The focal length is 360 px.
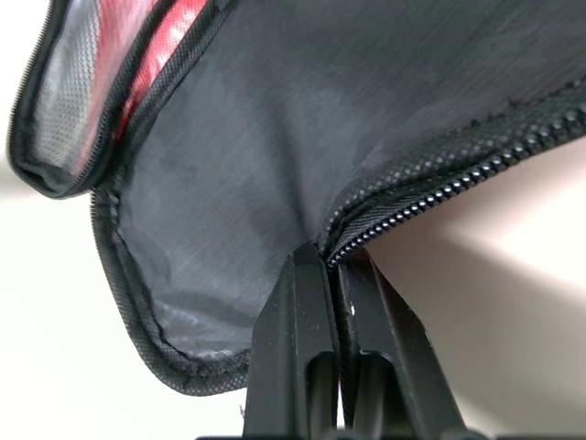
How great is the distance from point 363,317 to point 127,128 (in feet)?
0.419

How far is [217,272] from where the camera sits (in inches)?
4.45

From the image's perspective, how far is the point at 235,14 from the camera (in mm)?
120

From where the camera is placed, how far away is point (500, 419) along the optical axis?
0.268 feet

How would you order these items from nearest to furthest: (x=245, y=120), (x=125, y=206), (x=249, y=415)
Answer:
(x=249, y=415)
(x=245, y=120)
(x=125, y=206)

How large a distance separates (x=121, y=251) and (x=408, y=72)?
12.1 centimetres

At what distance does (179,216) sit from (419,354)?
0.303ft

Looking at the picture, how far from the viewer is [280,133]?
10.4 cm

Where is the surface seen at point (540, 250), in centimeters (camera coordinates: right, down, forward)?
(5.8, 0.7, 8.3)

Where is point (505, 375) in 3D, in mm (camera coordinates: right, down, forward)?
(50, 36, 82)

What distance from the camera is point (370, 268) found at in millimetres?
74

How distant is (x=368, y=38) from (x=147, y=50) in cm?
8.7

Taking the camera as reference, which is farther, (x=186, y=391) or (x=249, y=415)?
(x=186, y=391)

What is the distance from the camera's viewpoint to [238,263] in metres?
0.110

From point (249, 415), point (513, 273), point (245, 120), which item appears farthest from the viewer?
point (245, 120)

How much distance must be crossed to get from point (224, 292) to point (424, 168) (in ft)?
0.231

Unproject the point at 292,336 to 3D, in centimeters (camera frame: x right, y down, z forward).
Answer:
(0.1, 2.0, 6.2)

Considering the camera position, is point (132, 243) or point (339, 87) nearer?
point (339, 87)

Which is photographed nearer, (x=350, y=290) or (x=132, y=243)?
(x=350, y=290)

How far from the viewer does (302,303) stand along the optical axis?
0.067 metres

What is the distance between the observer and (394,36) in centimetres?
8.7

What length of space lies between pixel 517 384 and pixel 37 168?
0.204 meters

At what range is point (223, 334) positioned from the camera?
11.0cm
